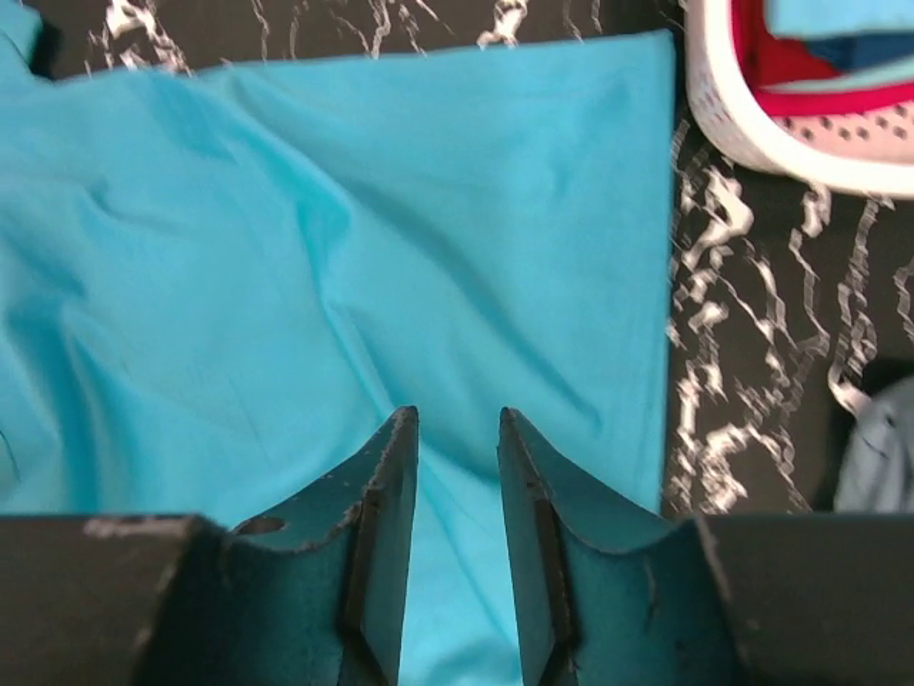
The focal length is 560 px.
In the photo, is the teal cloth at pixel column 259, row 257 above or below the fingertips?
Above
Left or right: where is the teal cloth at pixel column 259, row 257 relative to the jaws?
Left
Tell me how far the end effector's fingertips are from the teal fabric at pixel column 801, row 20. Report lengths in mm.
246 millimeters
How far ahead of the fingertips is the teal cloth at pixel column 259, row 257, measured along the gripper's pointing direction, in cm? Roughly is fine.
17 centimeters
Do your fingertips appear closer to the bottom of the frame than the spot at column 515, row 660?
No
